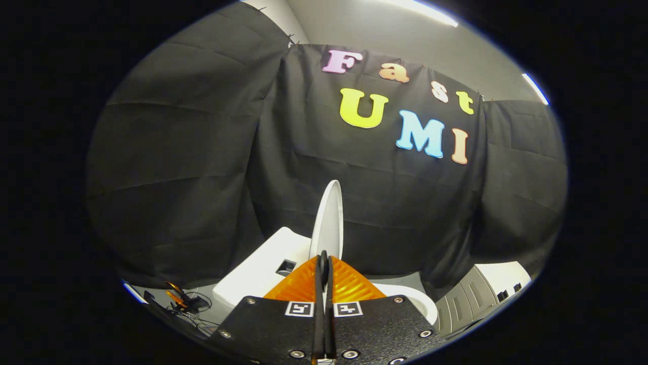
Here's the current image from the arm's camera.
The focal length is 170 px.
Between the white toilet tank at [257, 266] and the black cloth wall at [202, 151], the more distant from the lens is the black cloth wall.
Between point [349, 311] and point [361, 237], the more distant from the lens is point [361, 237].
Between point [221, 181] and point [358, 258], the more distant from the lens is point [358, 258].
Point [458, 113] appears at a camera distance of 0.953 metres.
Seen from the camera, point [452, 168] lies at a depth of 1.004 metres.
Relative to the camera, point [375, 260] sits at a depth of 1.147 metres.
